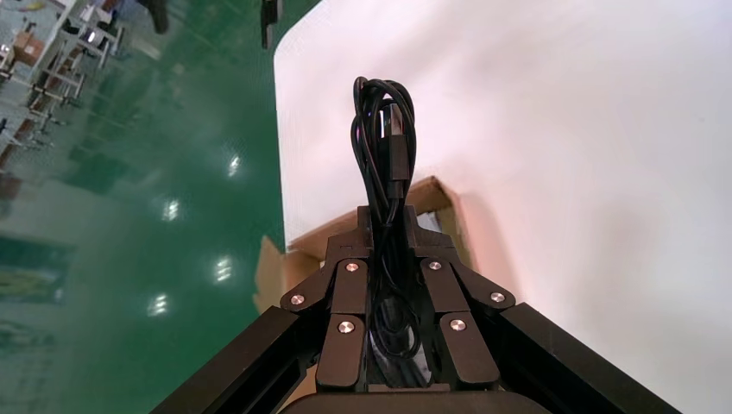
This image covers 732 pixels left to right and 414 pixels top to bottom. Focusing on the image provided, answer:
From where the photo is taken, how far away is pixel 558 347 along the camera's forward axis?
8.7 cm

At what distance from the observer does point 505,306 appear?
102mm

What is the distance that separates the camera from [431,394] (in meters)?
0.071

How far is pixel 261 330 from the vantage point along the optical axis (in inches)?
3.73

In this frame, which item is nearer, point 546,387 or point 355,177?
point 546,387

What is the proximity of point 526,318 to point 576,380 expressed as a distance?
0.064 feet

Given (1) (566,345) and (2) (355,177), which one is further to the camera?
(2) (355,177)

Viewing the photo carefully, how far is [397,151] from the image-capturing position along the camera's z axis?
145 millimetres

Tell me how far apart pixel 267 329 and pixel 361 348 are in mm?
25

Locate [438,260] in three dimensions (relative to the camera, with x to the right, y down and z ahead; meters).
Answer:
(0.023, 0.016, 0.124)

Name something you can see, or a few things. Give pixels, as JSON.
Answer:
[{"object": "box", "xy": [436, 194]}, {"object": "black coiled cable", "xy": [384, 129]}]

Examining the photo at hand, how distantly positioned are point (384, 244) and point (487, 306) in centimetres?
5.5

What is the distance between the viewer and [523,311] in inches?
3.92

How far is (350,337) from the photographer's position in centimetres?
9.0

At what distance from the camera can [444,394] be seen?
71mm

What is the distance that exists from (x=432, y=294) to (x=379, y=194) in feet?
0.175

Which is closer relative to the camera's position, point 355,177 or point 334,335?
point 334,335

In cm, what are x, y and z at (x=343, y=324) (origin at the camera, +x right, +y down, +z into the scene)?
(-0.6, 2.9, 9.5)
